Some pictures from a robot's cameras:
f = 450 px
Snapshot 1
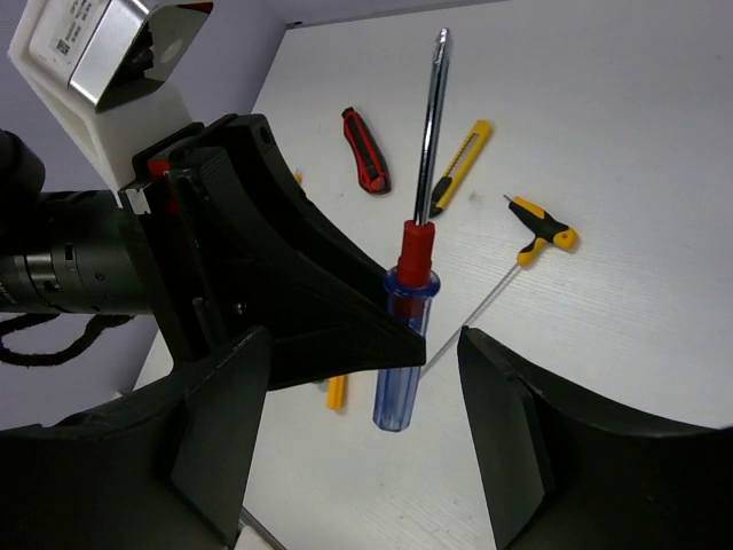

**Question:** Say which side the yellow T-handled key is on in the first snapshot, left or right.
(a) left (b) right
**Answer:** (b) right

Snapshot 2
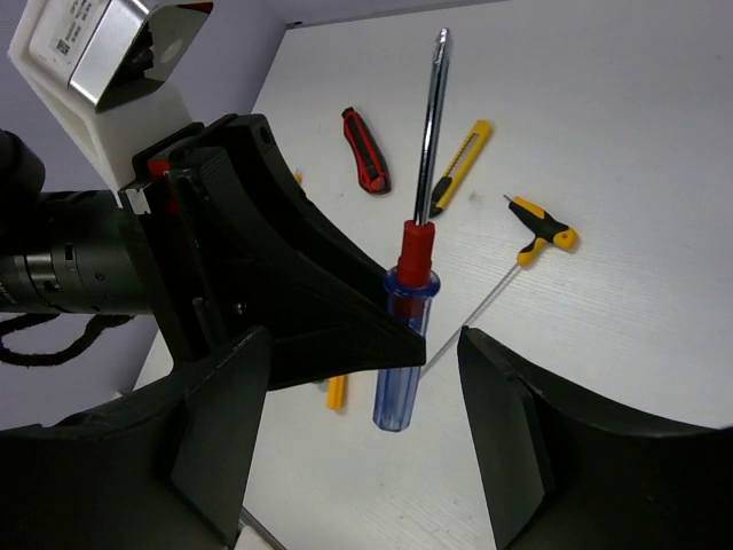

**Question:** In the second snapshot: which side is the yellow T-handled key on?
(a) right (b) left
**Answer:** (a) right

